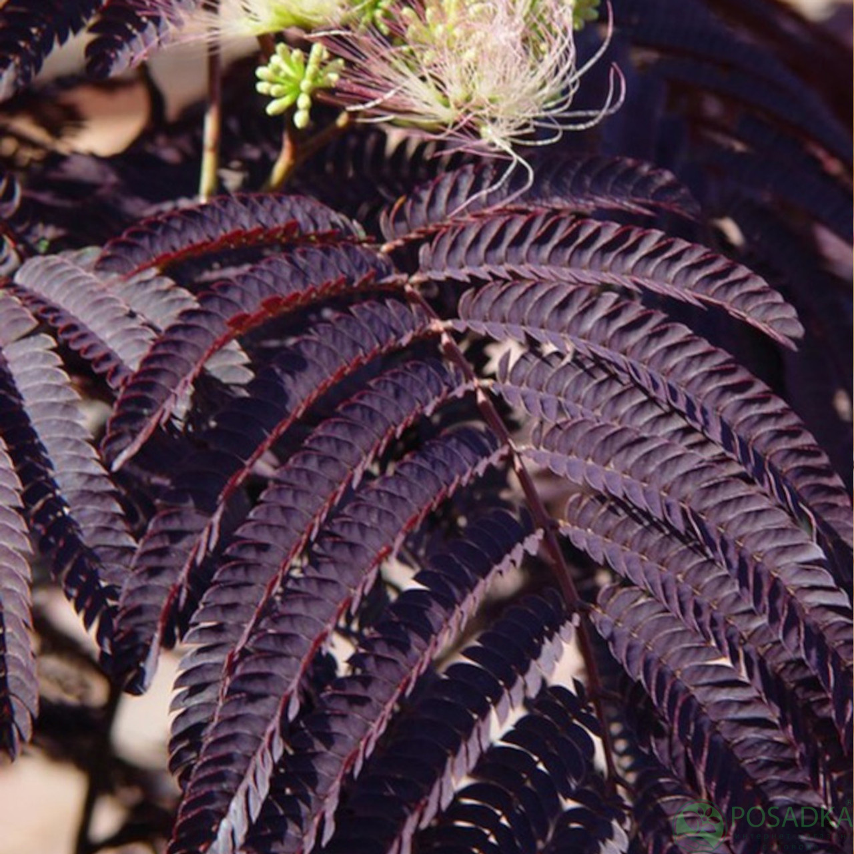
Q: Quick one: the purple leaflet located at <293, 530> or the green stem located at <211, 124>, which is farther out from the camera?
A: green stem
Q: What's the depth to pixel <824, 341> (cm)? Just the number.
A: 61.7
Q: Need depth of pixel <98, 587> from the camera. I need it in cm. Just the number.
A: 47.0
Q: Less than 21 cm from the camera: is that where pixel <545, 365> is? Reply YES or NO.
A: NO
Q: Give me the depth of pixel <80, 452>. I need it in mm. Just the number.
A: 479
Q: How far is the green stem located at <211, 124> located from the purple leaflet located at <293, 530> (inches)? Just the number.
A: 7.1
